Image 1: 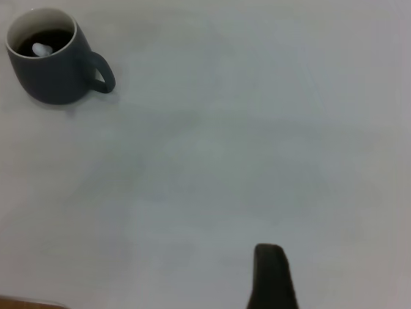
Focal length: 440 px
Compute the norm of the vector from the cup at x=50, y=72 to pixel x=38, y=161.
around 4.1 inches
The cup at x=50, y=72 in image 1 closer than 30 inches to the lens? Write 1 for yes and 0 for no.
1
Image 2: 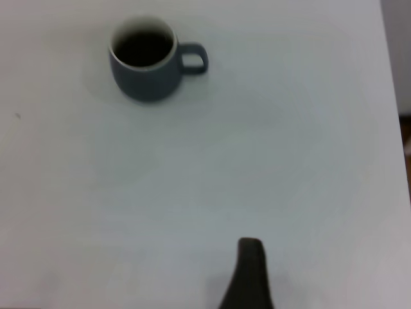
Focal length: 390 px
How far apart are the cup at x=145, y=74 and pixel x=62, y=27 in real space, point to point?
around 7.4 inches
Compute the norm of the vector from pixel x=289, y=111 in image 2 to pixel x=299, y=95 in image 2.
around 1.2 inches
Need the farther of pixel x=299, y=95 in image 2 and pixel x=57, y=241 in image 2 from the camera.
pixel x=299, y=95 in image 2
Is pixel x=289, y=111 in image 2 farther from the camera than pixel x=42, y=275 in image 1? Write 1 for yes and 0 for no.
1
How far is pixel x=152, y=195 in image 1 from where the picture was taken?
around 19.8 inches
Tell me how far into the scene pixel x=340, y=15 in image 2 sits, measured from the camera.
around 23.5 inches
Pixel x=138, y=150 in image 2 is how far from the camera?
around 20.2 inches
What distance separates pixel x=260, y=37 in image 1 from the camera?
around 24.7 inches
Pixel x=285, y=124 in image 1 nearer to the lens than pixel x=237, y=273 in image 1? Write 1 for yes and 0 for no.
0
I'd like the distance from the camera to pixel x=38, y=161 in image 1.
around 20.5 inches
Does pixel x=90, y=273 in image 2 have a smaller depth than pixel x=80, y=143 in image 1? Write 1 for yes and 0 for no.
1
